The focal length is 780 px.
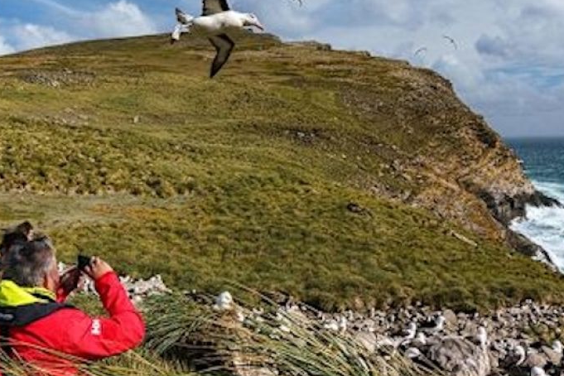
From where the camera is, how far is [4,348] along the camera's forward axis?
4.37 meters

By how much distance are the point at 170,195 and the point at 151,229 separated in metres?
6.92

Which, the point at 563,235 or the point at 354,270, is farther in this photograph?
the point at 563,235

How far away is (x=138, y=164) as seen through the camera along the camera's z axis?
3673 centimetres

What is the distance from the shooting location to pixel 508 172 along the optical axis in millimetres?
65448

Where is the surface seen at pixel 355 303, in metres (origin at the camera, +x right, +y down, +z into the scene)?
(1.94, 3.03, 20.47)

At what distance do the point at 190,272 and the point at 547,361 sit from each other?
43.6 ft

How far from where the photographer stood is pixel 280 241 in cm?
2631

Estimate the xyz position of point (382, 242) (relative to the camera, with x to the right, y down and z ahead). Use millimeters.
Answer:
(3566, 1929, 27671)

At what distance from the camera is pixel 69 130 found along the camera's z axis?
4322cm

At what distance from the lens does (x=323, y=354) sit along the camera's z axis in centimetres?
500

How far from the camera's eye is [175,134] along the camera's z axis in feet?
172

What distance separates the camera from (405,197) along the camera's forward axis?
45206 mm

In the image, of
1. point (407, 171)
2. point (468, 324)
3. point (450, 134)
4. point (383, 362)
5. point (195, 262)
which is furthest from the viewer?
point (450, 134)

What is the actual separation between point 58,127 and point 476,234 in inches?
921

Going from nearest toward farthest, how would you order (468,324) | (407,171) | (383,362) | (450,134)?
(383,362)
(468,324)
(407,171)
(450,134)

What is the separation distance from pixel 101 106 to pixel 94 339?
58359 mm

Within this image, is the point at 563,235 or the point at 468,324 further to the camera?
the point at 563,235

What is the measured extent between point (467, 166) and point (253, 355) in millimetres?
57068

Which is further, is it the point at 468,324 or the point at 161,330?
the point at 468,324

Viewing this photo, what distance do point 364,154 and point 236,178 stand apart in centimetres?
1910

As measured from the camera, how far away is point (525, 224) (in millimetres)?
60629

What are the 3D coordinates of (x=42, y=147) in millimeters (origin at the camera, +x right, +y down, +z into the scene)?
(-11126, -1912, 36450)
